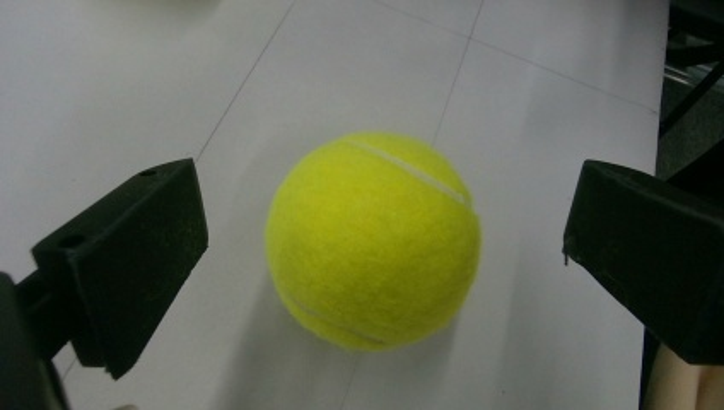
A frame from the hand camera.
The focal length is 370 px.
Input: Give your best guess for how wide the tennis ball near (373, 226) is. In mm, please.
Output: 59
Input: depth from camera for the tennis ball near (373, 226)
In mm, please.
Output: 89
